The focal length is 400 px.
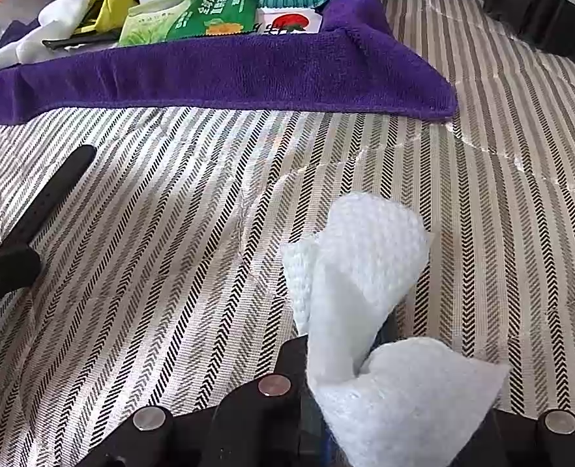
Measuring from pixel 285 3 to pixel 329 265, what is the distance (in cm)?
21.4

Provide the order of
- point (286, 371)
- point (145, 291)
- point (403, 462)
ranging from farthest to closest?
1. point (145, 291)
2. point (286, 371)
3. point (403, 462)

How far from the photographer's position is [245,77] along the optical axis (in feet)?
0.62

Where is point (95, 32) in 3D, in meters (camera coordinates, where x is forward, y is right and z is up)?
(0.282, -0.170, 0.163)

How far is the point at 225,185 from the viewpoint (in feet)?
0.56

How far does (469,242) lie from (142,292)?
0.12 meters

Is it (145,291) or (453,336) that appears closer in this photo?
(453,336)

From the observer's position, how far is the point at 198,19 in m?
0.22

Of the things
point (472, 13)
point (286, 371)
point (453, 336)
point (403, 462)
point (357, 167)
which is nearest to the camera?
point (403, 462)

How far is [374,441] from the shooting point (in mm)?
58

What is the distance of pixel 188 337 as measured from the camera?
0.432ft

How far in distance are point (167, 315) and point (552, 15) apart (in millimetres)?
281

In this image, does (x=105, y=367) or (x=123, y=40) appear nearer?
(x=105, y=367)

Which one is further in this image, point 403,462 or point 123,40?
point 123,40

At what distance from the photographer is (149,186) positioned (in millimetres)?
180

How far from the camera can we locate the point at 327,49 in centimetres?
17.2

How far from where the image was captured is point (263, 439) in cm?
6.9

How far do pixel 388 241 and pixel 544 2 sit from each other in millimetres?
226

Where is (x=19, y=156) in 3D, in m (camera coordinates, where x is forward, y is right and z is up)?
(0.221, -0.181, 0.046)

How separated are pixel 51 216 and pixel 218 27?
0.14m

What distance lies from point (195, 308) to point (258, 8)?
0.662ft

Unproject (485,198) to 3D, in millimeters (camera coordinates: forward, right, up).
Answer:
(146, 79, 14)

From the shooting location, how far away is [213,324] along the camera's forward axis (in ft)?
0.44
